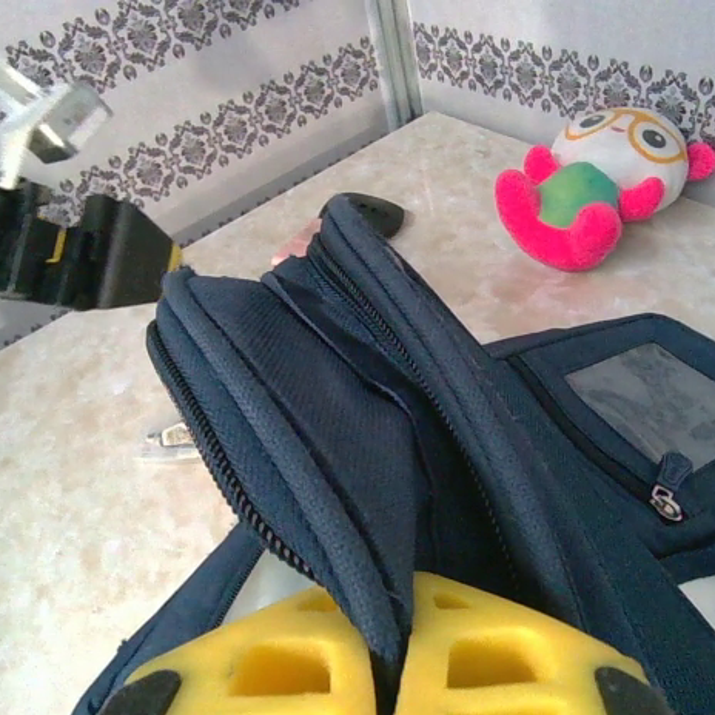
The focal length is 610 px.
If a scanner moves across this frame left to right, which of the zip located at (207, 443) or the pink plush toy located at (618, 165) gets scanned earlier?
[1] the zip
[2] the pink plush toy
1
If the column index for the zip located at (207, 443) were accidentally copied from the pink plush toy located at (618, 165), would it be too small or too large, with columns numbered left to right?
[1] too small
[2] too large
2
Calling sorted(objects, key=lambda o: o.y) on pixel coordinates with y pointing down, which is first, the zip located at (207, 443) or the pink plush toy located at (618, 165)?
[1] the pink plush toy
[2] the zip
1
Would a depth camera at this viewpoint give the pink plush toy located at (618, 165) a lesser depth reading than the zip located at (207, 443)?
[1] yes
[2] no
2
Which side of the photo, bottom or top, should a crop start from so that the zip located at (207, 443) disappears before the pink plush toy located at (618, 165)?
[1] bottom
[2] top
1
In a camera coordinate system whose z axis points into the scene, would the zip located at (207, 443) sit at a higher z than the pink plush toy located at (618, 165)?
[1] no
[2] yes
1
